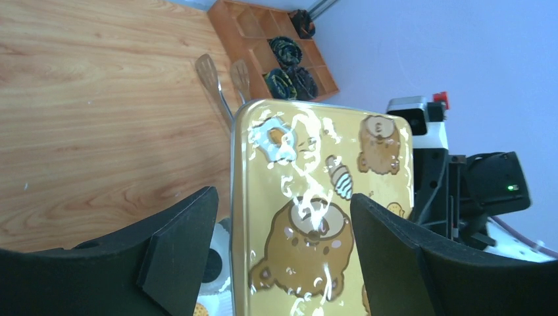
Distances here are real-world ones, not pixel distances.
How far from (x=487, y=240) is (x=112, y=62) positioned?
0.549 metres

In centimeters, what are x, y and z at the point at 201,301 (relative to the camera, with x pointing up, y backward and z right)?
(-17.9, -35.9, -10.6)

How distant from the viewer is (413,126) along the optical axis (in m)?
0.321

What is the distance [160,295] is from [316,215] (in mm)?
121

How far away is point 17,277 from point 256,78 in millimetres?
569

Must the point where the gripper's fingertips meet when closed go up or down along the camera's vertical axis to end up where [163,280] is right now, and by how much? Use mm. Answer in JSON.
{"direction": "down", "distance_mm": 18}

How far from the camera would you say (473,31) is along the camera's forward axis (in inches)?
25.36

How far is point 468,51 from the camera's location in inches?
25.90

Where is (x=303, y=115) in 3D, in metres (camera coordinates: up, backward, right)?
(0.031, -0.195, 0.013)

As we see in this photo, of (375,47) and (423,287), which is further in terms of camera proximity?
(375,47)

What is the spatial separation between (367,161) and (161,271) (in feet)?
0.581

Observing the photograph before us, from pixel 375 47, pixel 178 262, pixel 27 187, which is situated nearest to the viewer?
pixel 178 262

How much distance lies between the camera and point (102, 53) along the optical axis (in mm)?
395

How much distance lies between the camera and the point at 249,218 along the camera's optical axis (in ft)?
0.540

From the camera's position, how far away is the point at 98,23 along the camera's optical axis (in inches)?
15.99

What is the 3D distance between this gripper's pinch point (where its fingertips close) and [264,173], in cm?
2.9

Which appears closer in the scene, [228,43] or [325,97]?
[228,43]

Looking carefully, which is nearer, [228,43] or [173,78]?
[173,78]

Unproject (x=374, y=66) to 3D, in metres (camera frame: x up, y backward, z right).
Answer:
(0.261, -0.785, 0.250)

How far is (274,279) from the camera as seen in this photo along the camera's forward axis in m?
0.170

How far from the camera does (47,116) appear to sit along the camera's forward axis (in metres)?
0.320

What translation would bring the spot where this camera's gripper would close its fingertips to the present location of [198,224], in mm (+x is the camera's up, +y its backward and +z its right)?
(-8, 30, -35)

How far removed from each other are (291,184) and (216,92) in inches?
14.94

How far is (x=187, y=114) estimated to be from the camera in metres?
0.469

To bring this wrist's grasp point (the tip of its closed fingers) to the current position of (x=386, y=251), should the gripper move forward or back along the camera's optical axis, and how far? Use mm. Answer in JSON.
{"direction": "back", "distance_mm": 53}

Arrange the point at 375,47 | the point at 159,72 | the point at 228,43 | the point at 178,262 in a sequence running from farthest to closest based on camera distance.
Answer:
the point at 375,47 > the point at 228,43 > the point at 159,72 > the point at 178,262

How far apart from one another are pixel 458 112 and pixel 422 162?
50.3cm
